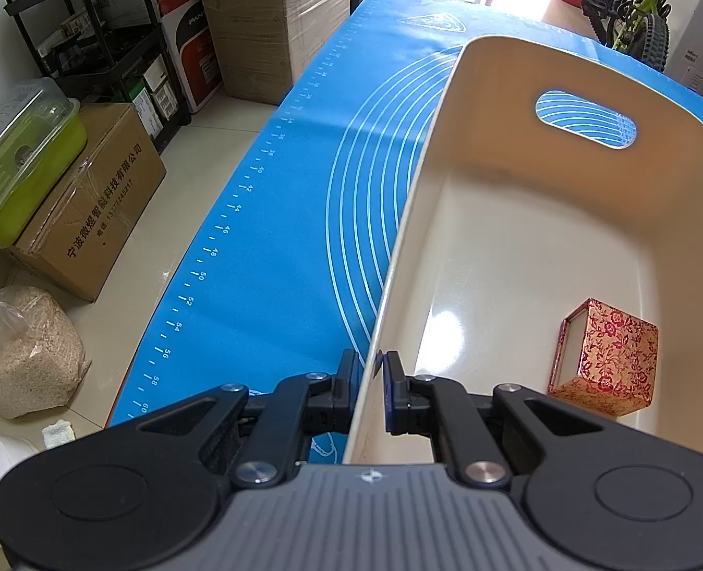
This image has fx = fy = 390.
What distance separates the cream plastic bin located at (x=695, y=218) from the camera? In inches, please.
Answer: The camera is 7.5 inches from the cream plastic bin located at (x=695, y=218).
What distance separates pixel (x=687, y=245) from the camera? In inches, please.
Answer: The camera is 7.9 inches from pixel (x=687, y=245).
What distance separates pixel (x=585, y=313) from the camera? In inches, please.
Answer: The camera is 7.8 inches from pixel (x=585, y=313).
